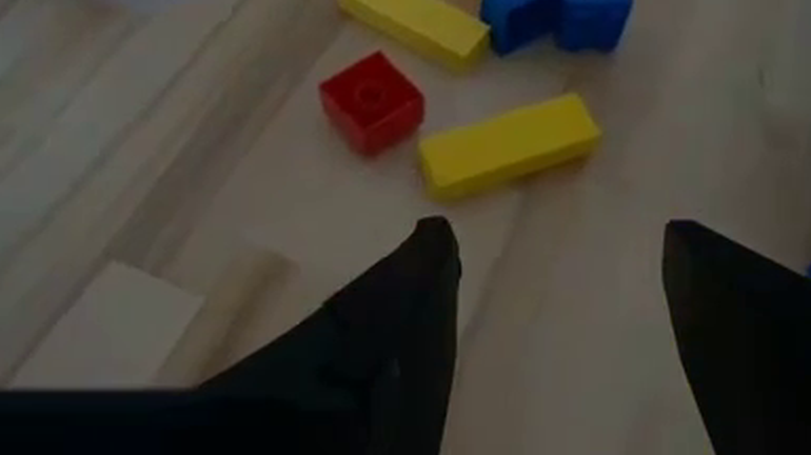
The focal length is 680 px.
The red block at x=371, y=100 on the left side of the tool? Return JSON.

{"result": true}

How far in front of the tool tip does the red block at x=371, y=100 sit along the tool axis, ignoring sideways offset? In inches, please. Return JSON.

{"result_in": 6.8}

